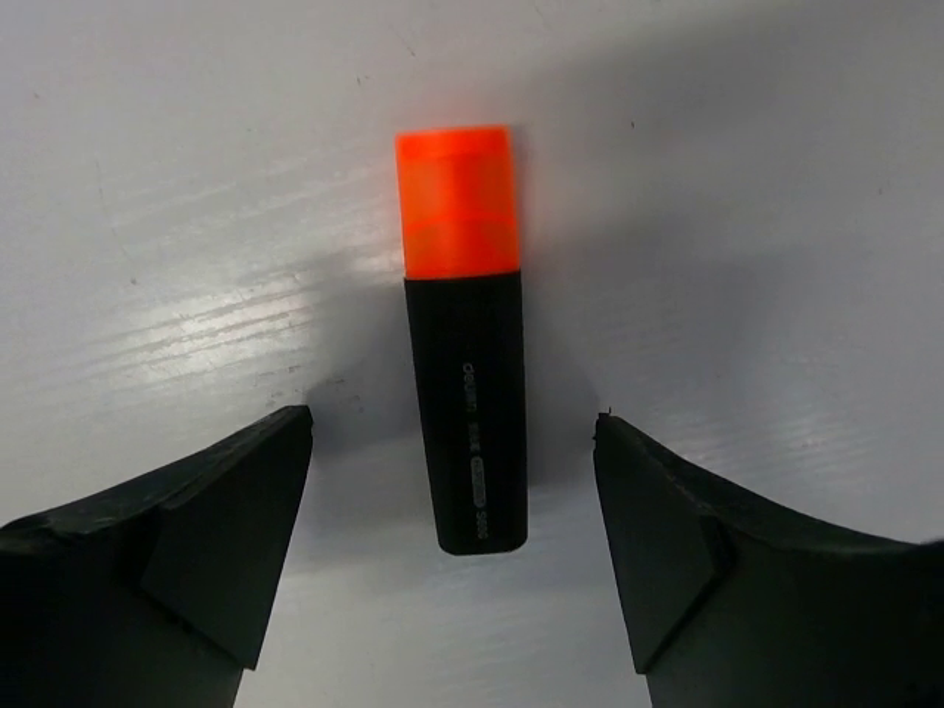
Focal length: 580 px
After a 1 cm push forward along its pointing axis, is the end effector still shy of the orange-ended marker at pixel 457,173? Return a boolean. True
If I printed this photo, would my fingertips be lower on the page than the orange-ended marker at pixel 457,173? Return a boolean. True
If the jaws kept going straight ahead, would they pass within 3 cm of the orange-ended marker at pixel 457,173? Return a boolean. False
